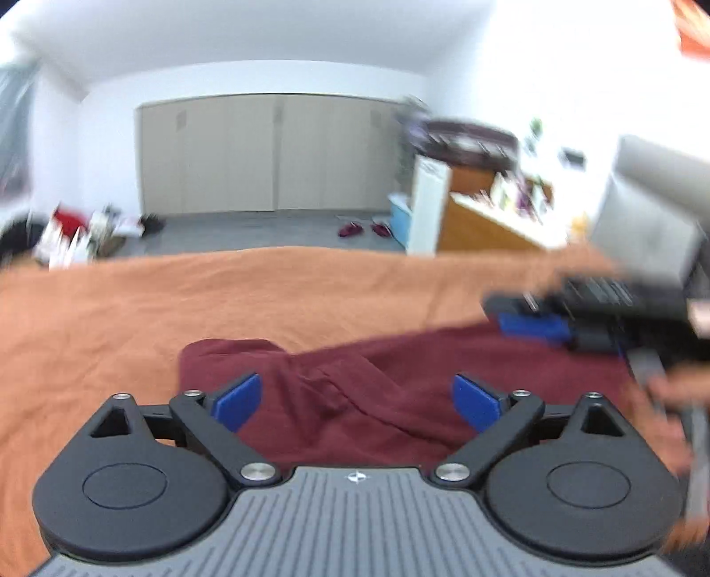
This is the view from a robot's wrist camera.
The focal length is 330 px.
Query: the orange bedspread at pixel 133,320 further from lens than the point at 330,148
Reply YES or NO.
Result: NO
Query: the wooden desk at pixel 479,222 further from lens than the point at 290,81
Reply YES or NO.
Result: NO
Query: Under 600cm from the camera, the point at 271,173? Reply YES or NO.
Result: YES
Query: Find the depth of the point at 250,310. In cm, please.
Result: It's about 49.1cm away.
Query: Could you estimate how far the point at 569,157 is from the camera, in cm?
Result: Estimated at 123.4cm.
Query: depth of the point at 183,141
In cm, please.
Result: It's about 238.0cm away.
